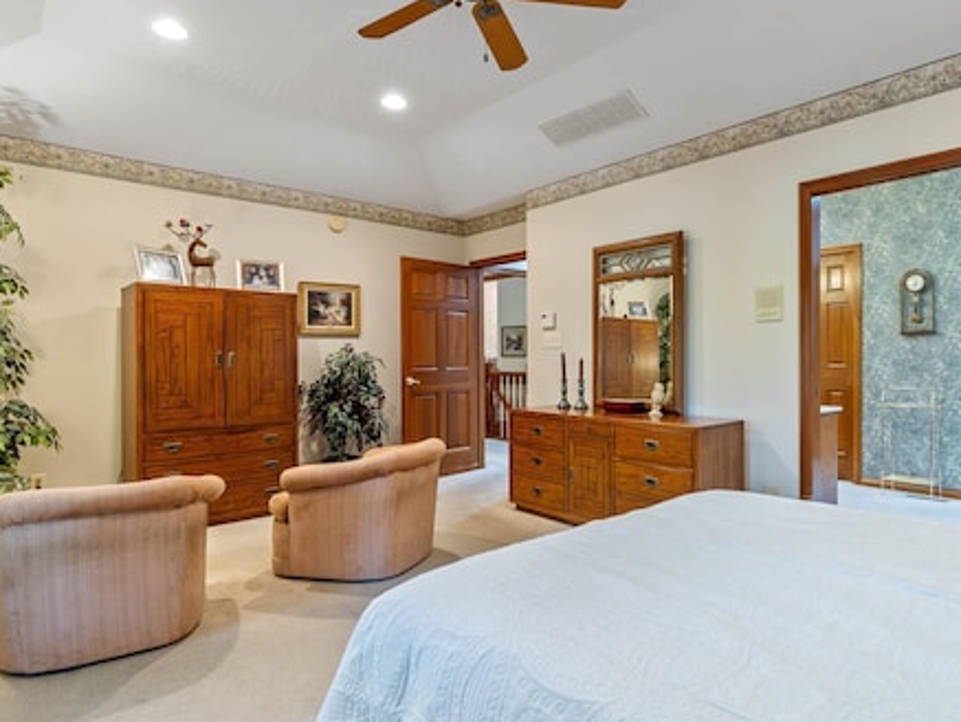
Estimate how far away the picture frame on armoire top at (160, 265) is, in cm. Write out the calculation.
Edge pixels: (135, 265), (184, 268)
Physical span ≈ 36.3 cm
Span in the image = √((184 − 135)² + (268 − 265)²) = 49 px
Focal length ≈ 590 px
Depth = focal length × physical span / span in the image = 590 × 36.3 / 49 = 437.1 cm
